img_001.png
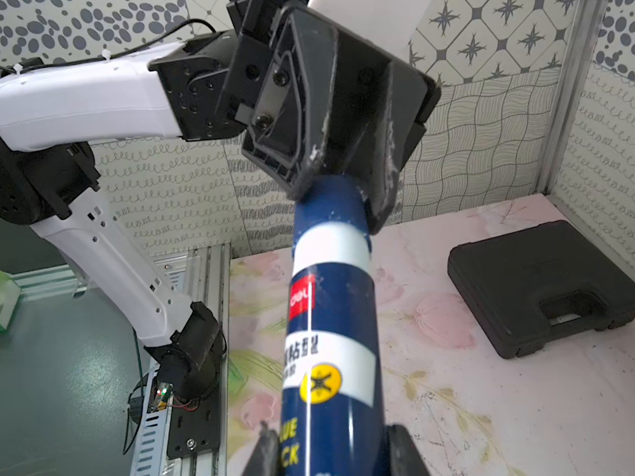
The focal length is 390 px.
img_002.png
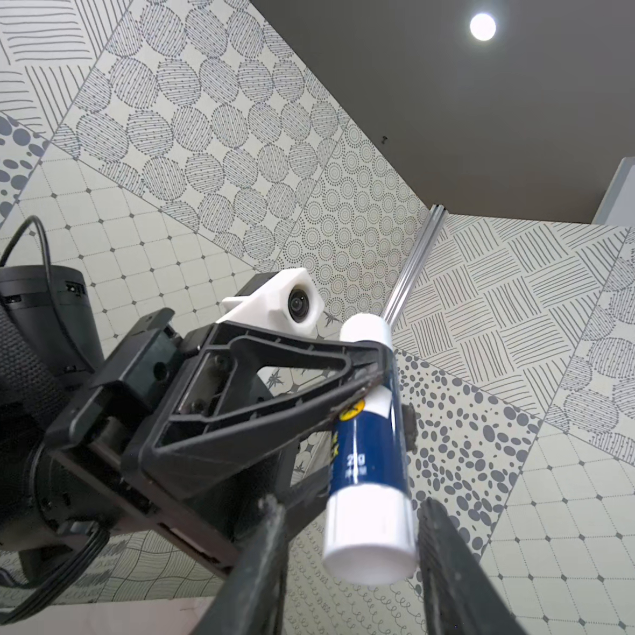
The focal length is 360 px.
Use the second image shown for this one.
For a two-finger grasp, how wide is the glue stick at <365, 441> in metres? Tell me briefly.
Probably around 0.021 metres.

